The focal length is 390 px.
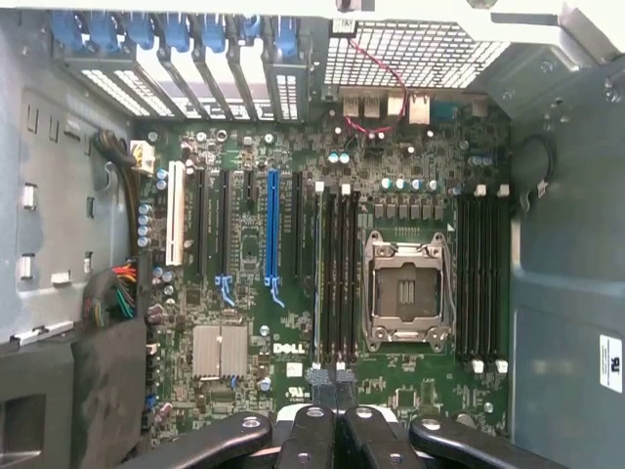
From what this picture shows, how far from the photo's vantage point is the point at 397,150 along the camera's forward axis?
1.103 ft

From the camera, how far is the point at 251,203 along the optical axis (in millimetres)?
332

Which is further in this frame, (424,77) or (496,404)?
(496,404)

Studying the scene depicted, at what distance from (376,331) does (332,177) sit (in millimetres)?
137

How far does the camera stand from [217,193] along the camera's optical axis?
331 millimetres

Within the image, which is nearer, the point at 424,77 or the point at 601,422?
the point at 601,422

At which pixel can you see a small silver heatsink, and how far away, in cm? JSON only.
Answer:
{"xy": [218, 351], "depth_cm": 32.1}

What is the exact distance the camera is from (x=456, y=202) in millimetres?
336

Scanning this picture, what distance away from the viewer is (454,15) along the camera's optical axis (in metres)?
0.188

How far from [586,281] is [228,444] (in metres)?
0.259

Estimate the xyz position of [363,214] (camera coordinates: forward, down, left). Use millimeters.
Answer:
(334, -21, -45)

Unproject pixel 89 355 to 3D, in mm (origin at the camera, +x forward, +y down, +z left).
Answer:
(225, 69, 132)

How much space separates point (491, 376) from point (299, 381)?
0.168 meters

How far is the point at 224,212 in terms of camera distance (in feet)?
1.076

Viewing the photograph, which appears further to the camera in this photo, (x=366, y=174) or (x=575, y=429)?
(x=366, y=174)

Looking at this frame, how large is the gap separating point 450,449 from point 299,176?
0.877 ft

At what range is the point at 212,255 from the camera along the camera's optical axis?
12.97 inches

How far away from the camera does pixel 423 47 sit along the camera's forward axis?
241 millimetres
